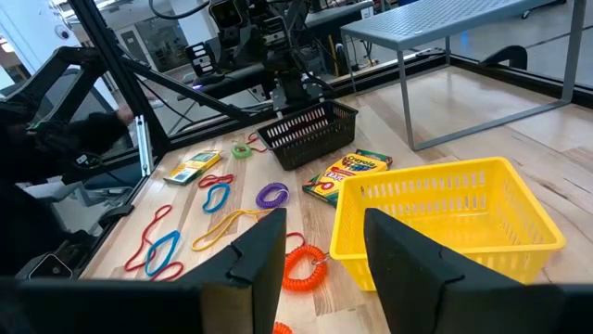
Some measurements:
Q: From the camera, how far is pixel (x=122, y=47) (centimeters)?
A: 66.7
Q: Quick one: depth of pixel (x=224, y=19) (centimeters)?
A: 50.9
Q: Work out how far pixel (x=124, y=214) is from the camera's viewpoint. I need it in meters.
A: 0.528
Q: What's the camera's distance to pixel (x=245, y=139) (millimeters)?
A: 677
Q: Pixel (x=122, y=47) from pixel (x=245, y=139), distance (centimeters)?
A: 34.1
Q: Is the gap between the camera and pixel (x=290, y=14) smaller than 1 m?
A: yep
